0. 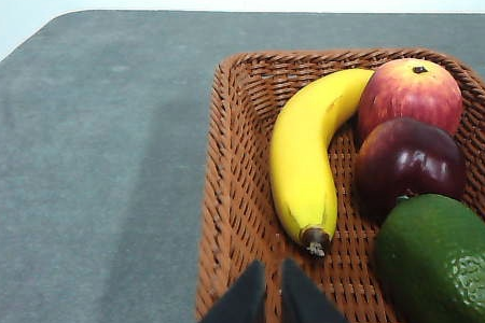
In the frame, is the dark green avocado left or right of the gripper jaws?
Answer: Right
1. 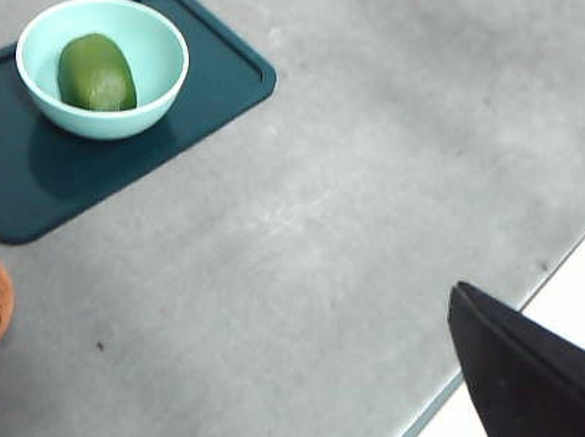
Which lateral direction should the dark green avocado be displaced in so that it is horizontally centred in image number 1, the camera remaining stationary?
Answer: Right
